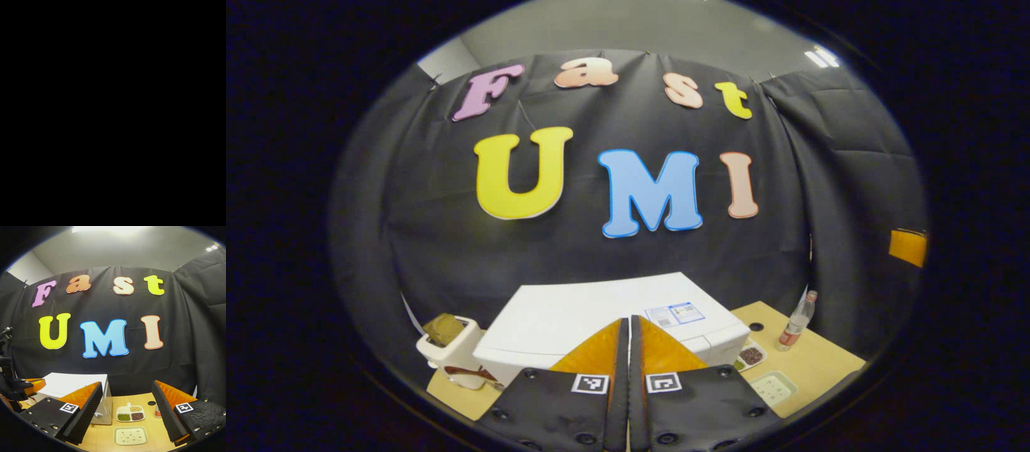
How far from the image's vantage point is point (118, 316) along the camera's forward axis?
731mm

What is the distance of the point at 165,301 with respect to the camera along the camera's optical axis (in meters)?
0.731

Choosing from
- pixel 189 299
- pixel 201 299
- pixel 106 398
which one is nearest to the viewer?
pixel 106 398

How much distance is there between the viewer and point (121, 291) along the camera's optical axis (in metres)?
0.749

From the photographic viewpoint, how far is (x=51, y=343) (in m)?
0.712

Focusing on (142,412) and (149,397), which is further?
(149,397)

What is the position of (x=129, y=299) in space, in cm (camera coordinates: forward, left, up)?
(74.1, -12.0, 36.6)

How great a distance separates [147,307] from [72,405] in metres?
0.815

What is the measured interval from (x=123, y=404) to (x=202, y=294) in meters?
1.052

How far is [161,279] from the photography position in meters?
0.756

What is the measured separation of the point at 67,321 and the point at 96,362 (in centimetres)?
42.4

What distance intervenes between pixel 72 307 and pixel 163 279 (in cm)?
92.2

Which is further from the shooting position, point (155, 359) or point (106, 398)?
point (155, 359)

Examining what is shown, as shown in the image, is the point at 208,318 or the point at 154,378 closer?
the point at 208,318

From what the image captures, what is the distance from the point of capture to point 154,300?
2.415 feet

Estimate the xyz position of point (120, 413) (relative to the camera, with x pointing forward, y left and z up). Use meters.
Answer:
(0.419, -0.023, -0.484)

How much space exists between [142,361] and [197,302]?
2.276 ft

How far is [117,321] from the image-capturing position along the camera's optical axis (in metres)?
0.728

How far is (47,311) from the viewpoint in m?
0.724

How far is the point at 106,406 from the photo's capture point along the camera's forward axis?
13.97 inches

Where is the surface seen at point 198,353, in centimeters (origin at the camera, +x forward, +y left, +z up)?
(51.0, -59.7, -11.7)

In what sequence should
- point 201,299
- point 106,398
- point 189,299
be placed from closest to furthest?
point 106,398 → point 201,299 → point 189,299

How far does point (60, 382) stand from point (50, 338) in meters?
0.439
